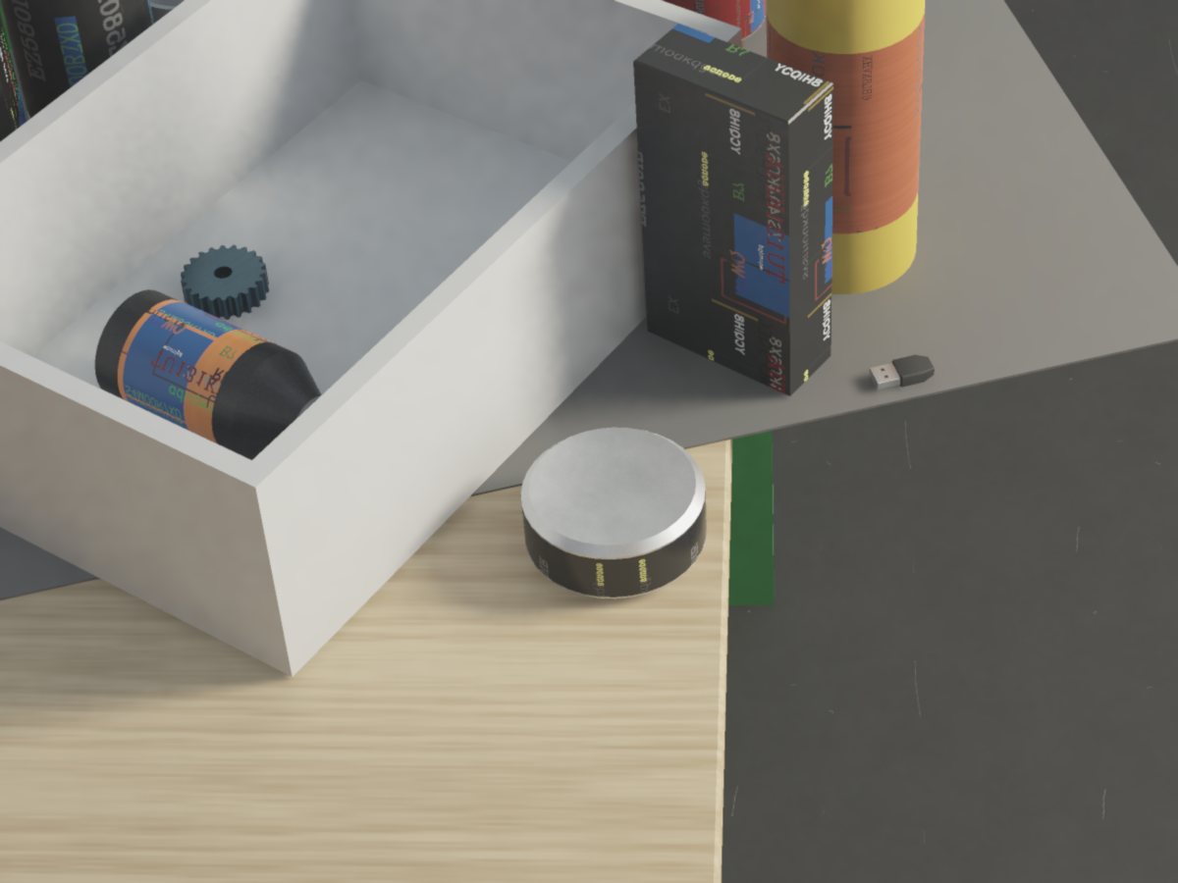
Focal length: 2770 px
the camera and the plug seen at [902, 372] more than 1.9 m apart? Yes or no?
No
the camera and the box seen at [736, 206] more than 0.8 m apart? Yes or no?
Yes
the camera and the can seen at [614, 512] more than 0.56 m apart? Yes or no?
Yes
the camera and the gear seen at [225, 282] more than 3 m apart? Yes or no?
No
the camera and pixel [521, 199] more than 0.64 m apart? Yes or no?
Yes
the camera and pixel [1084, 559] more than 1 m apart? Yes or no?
Yes
